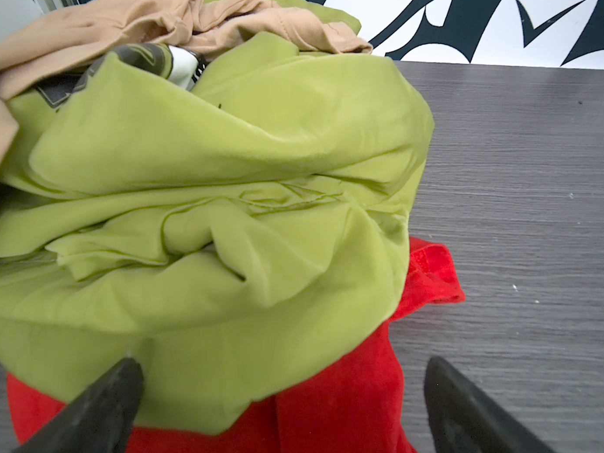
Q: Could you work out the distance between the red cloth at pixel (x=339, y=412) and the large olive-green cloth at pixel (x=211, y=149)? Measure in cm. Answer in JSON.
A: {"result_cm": 11.2}
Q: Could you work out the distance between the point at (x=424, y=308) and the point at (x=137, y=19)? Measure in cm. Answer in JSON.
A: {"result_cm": 25.3}
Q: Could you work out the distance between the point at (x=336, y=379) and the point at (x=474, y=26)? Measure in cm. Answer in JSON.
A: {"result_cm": 45.7}
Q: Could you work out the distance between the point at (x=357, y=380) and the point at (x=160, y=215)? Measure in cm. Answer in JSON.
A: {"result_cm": 10.6}
